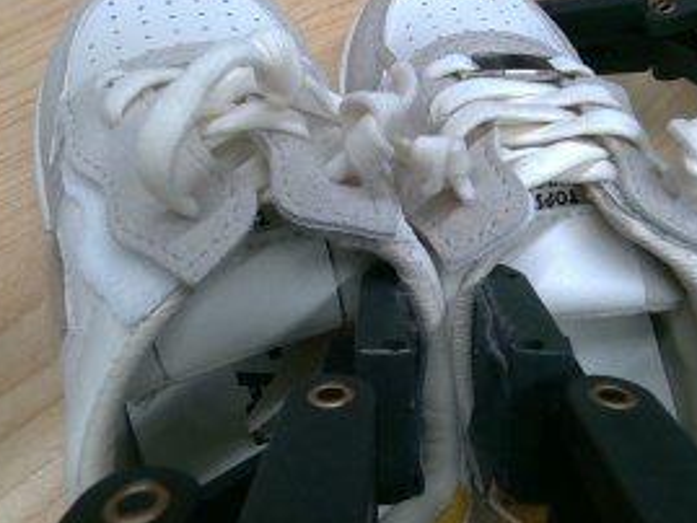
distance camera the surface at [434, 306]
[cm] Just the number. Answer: 9
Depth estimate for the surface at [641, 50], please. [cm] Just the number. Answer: 16
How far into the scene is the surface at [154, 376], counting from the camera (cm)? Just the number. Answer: 9
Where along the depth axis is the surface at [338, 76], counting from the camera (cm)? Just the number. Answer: 18
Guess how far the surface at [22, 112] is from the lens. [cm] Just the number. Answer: 16
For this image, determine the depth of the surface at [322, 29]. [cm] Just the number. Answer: 19
